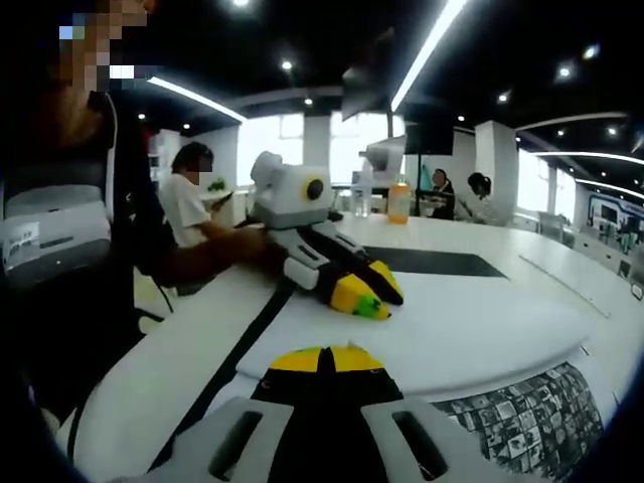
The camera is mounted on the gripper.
Prompt: Report the depth value at the surface at (488,153). Measure in centimeters. Digits only.
Response: 297

Prompt: depth from camera for the surface at (230,276)
Measure in centimeters. Digits only.
Response: 25

Prompt: Looking at this photo, is the surface at (181,133) farther from the camera than the surface at (161,126)? True or false?
Response: True

